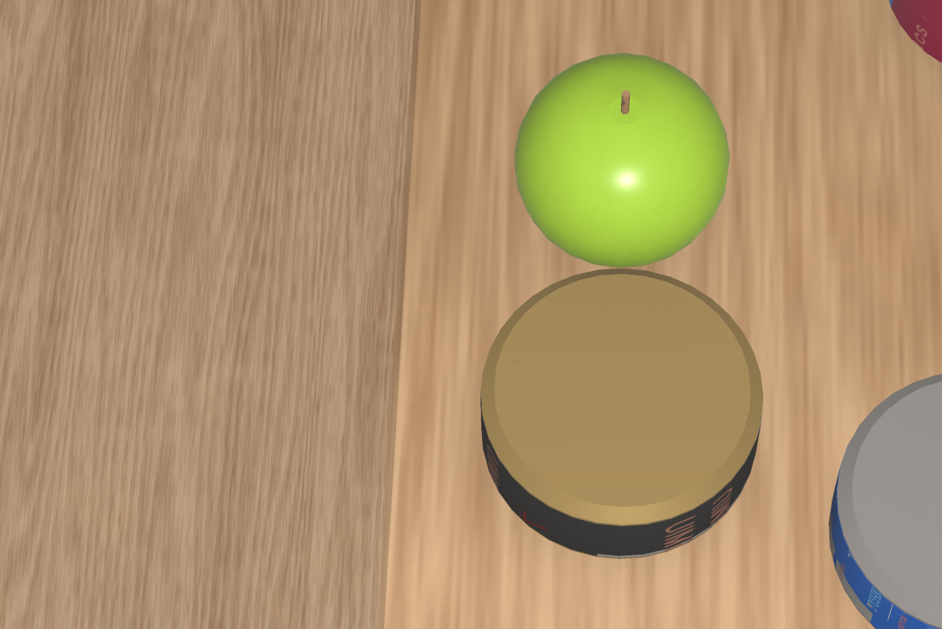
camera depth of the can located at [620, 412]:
91 cm.
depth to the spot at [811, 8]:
101 cm.
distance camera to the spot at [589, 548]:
92 cm.
